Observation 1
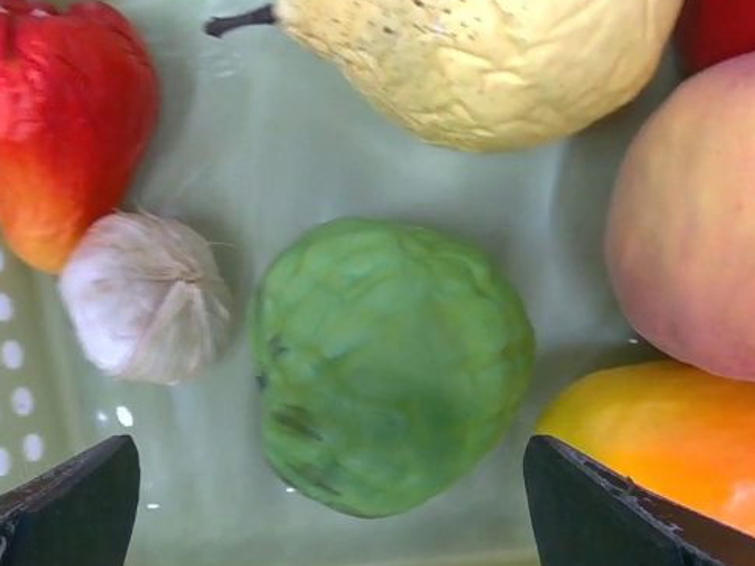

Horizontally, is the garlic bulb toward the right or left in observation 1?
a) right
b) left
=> b
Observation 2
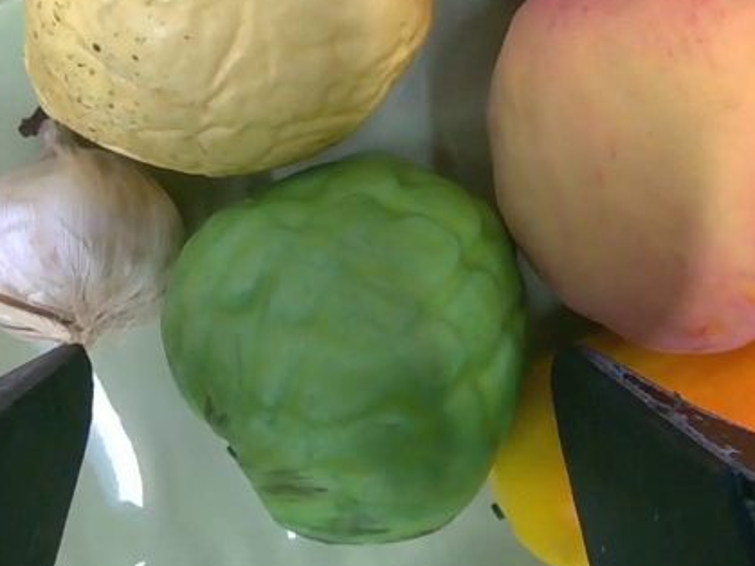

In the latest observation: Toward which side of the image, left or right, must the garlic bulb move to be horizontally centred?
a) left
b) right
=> b
